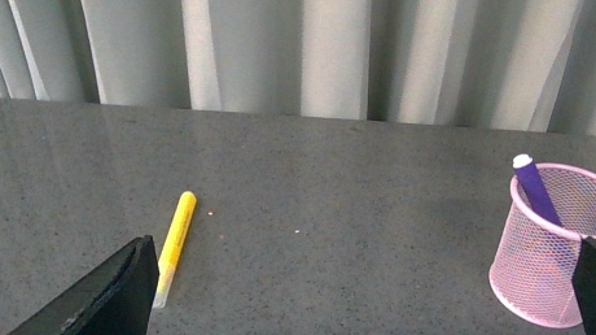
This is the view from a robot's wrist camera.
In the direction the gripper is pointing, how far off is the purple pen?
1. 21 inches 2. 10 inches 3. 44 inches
2. 10 inches

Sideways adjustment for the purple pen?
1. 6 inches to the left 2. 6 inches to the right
2. 6 inches to the right

